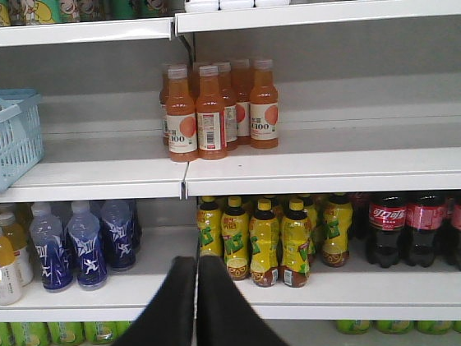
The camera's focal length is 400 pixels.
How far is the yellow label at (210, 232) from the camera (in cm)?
98.0
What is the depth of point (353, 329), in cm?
110.2
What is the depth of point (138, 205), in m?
1.210
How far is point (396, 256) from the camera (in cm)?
96.5
